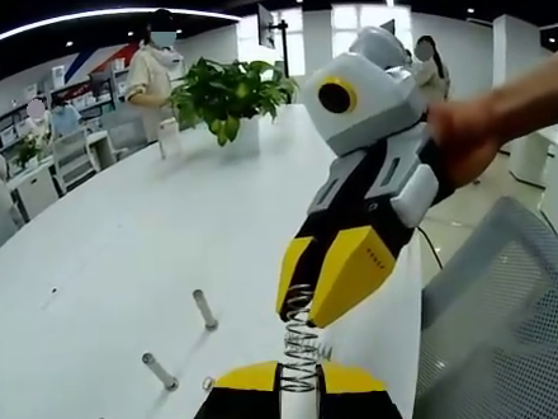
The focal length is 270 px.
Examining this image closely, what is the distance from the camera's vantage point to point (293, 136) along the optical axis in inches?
40.32

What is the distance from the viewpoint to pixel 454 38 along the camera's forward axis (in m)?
3.415

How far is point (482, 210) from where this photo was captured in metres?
1.925

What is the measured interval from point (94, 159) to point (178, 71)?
1.920 metres

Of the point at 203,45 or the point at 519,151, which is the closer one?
the point at 519,151

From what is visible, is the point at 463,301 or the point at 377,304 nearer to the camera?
the point at 463,301

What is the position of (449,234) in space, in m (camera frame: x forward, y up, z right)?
(1.688, -0.155, 1.254)

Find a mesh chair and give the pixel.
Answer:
[526, 344]

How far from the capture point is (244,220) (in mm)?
499

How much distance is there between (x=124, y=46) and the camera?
14.422 feet

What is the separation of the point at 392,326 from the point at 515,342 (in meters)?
0.146

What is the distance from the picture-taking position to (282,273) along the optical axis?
14.6cm

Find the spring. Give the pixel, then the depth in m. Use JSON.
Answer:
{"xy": [301, 344], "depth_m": 0.115}

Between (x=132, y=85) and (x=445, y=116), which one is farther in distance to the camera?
(x=132, y=85)

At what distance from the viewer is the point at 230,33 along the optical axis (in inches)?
204.68

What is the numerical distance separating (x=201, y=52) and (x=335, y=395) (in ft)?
23.152

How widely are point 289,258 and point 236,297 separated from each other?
0.210 metres

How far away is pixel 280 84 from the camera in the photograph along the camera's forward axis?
738 millimetres

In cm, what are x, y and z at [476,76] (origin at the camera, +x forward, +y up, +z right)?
(352.7, 262.4, 351.7)
